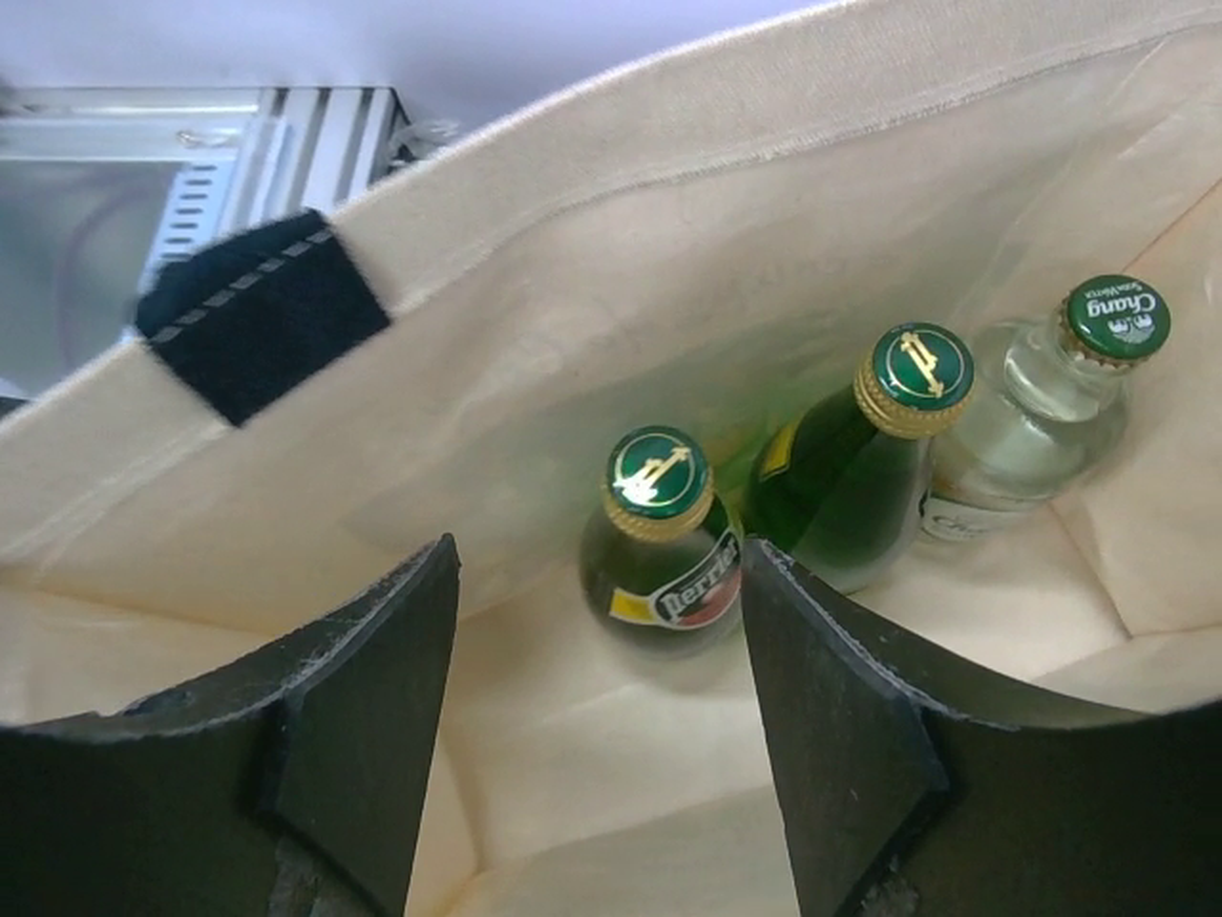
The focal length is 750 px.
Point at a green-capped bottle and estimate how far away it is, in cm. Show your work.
Pixel: (837, 486)
Edges: (812, 407), (929, 484)
Size in pixels = sqrt((929 - 812)^2 + (484 - 407)^2) = 140 px
Physical size: about 4.3 cm
Depth = focal length * physical size / size in pixels = 750 * 4.3 / 140 = 23.0 cm
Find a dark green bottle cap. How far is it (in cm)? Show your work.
Pixel: (1117, 319)
Edges: (1064, 319), (1169, 319)
Size in pixels = 1169 - 1064 = 105 px
Physical size: about 2.7 cm
Depth = focal length * physical size / size in pixels = 750 * 2.7 / 105 = 19.3 cm
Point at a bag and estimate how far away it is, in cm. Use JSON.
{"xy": [680, 243], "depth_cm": 17.3}
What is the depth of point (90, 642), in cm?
14.9
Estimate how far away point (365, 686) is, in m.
0.093
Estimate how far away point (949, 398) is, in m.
0.182
